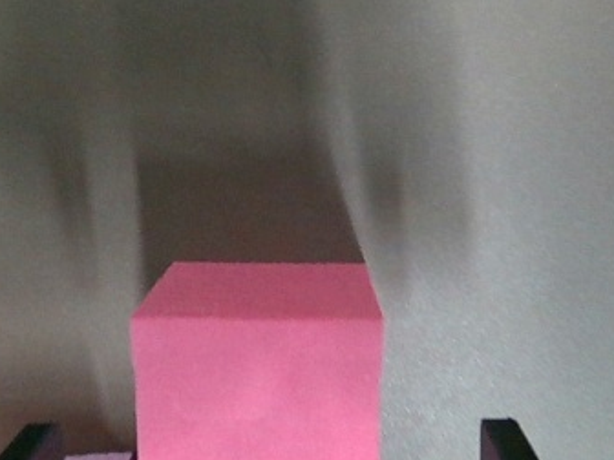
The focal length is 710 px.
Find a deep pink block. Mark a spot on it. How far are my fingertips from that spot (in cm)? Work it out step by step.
Where the fingertips would meet: pixel (273, 431), depth ≈ 16.4 cm
Deep pink block: pixel (258, 435), depth ≈ 16.0 cm
Forward = object depth - fingertip depth = 16.0 - 16.4 = -0.4 cm
Right of the fingertips ≈ -0.3 cm
Down from the fingertips ≈ 0.0 cm
Straight-line distance = sqrt(forward^2 + right^2 + down^2) = sqrt((-0.4)^2 + (-0.3)^2 + 0.0^2) = 0.5 cm
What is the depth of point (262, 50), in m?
0.21
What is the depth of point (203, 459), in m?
0.16
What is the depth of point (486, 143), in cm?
21.6
